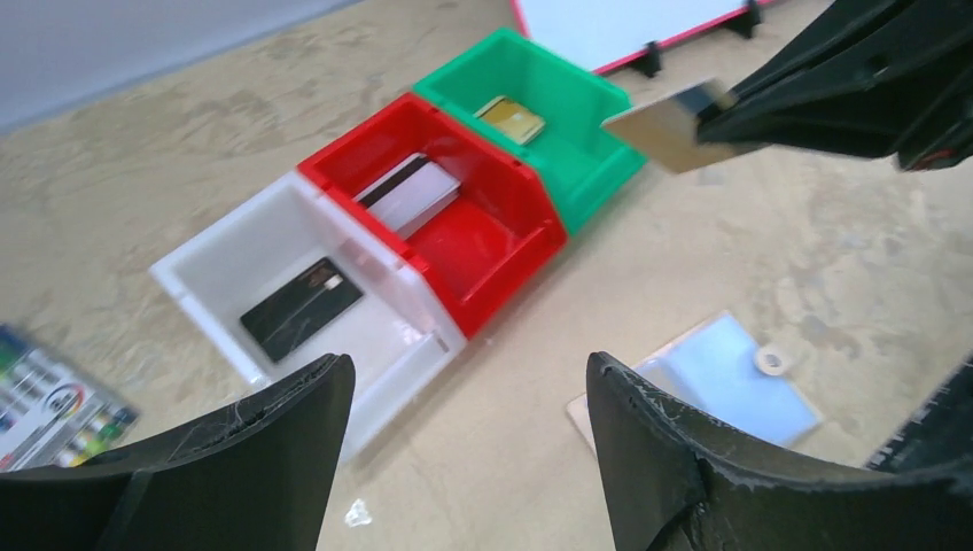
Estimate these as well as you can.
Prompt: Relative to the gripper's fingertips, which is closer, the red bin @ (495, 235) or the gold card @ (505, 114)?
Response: red bin

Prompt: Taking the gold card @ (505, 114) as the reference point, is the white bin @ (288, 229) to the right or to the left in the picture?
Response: left

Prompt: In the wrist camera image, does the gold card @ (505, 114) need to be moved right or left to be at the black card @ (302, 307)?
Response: left

